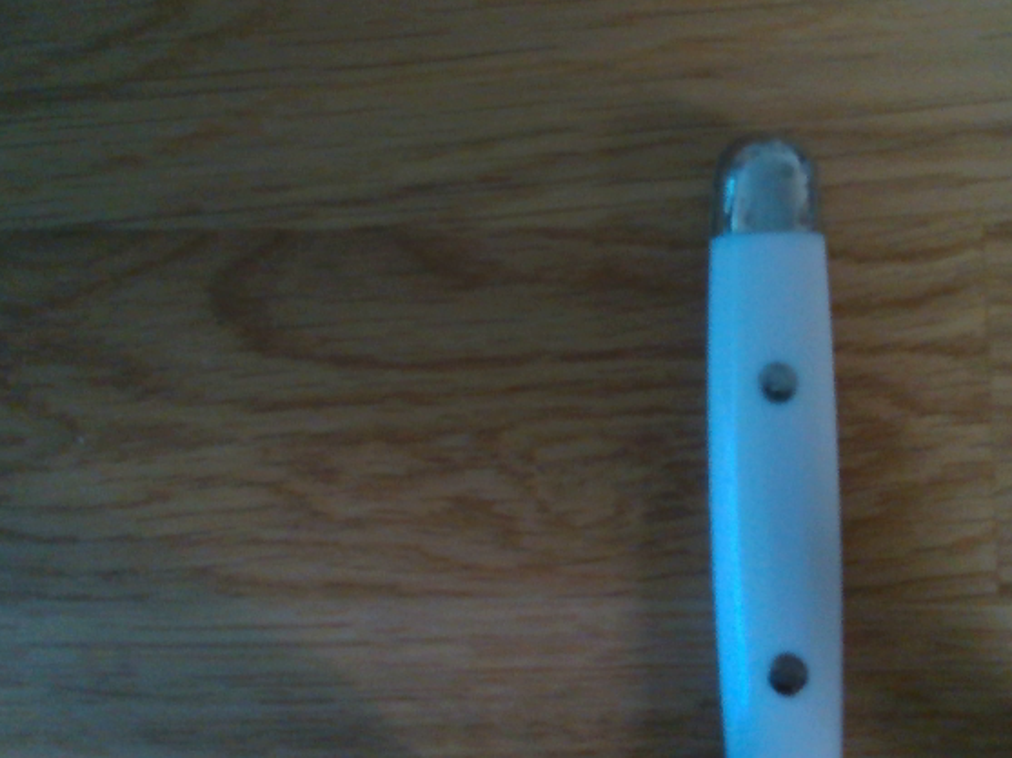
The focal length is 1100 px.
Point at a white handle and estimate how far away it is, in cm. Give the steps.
Position in the image: (771, 444)
Edges: (712, 498), (839, 493)
Size in the image = sqrt((839 - 712)**2 + (498 - 493)**2) = 127 px
True size ~ 1.5 cm
Depth = focal length * true size / size in the image = 1100 * 1.5 / 127 = 13.0 cm
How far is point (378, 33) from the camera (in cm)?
16.0
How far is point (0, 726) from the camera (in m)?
0.15
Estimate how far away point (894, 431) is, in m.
0.15
